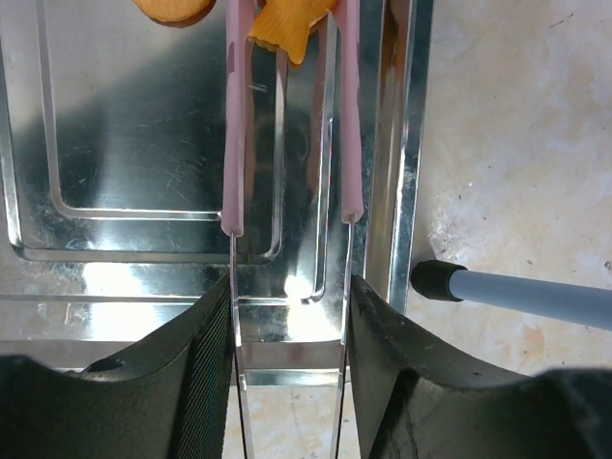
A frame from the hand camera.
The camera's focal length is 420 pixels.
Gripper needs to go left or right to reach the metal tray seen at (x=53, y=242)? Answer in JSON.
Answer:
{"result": "left"}
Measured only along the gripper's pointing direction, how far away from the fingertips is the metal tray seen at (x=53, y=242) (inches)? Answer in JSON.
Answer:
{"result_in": 1.8}
